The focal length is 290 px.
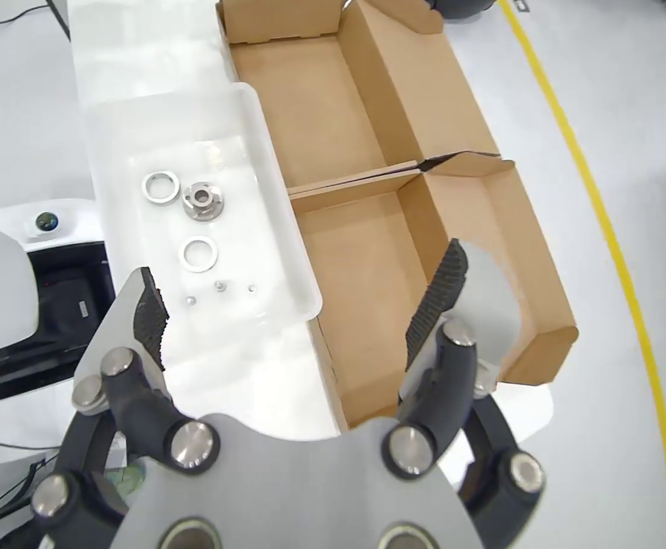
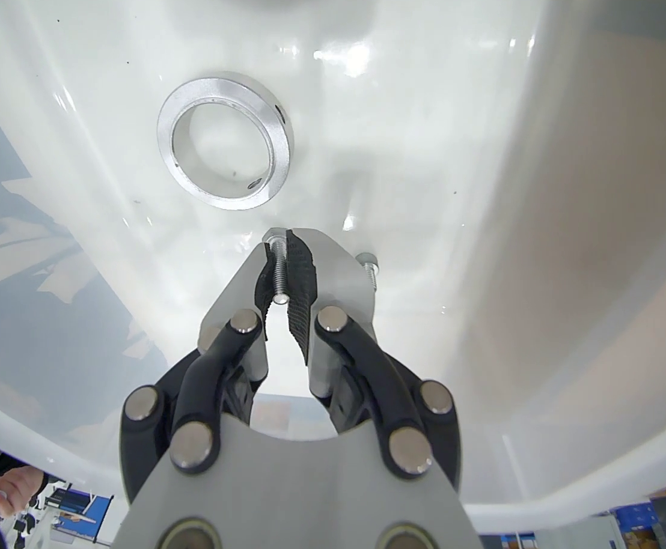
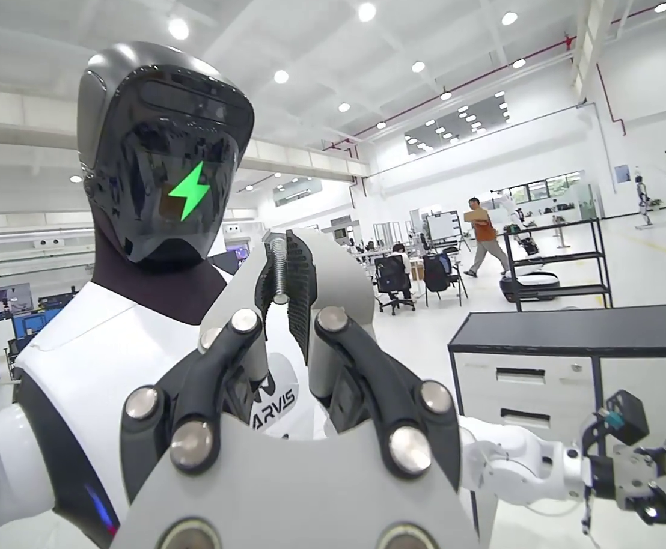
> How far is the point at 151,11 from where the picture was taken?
2.93 m
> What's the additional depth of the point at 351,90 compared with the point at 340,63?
0.80 m
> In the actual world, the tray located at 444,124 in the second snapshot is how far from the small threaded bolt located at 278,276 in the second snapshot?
0.09 m
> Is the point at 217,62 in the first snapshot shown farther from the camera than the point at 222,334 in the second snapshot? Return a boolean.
true
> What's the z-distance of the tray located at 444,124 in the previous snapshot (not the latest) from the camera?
0.10 m
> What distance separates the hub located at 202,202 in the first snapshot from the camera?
0.38 m
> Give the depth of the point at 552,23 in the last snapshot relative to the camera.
4.48 m
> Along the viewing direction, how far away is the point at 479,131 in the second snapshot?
0.10 m
